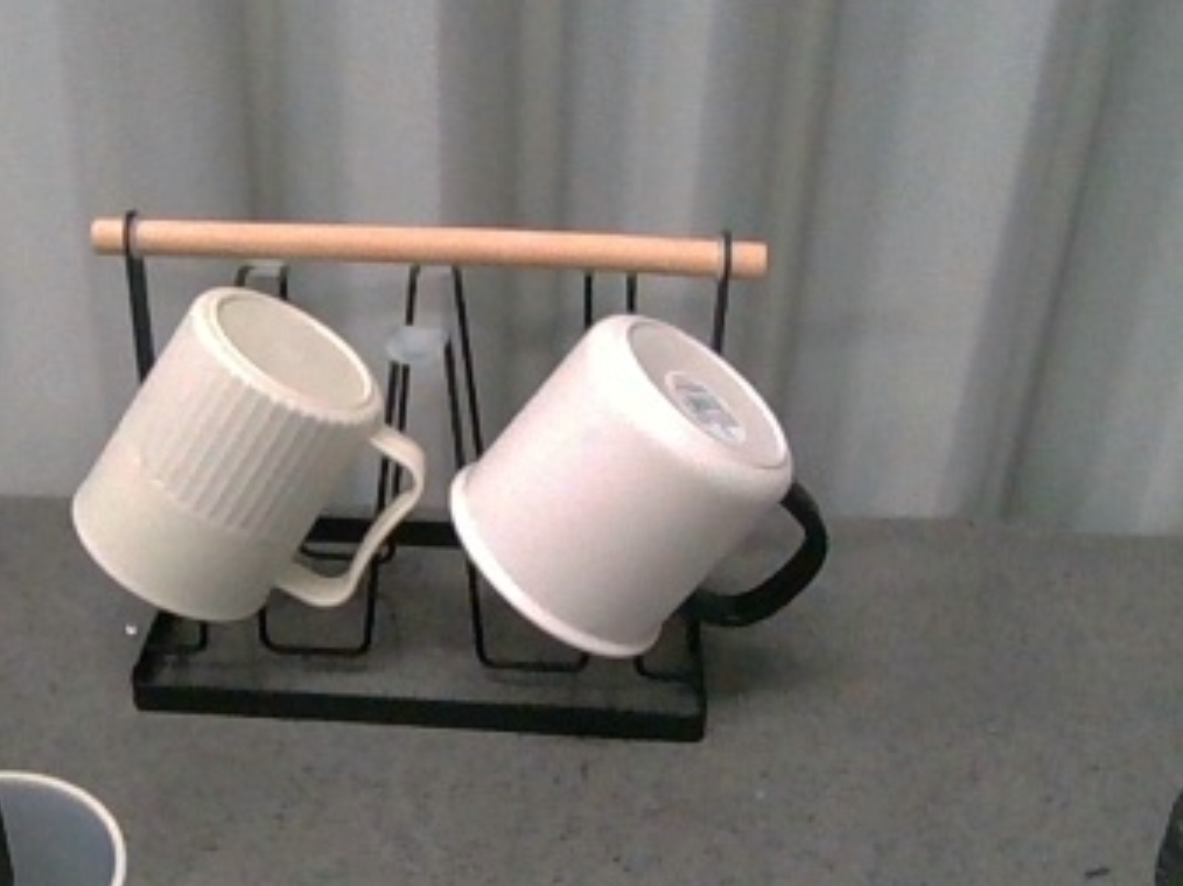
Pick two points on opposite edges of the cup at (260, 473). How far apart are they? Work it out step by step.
True size ≈ 11.5 cm
Opposite edges: (175, 610), (344, 340)
Size in pixels = √((344 - 175)² + (610 - 340)²) = 319 px
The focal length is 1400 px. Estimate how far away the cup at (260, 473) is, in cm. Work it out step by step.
Depth = focal length × true size / size in pixels = 1400 × 11.5 / 319 = 50.5 cm
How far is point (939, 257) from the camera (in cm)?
63.5
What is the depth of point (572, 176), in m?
0.65
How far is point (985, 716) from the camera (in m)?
0.55
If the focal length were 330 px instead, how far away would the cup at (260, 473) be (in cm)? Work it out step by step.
Depth = focal length × true size / size in pixels = 330 × 11.5 / 319 = 11.9 cm
